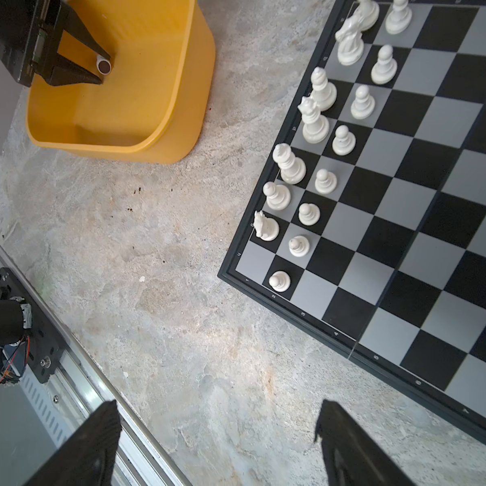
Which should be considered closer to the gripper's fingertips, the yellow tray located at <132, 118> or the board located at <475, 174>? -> board
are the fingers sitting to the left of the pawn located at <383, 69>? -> Yes
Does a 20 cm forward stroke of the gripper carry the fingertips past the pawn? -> Yes
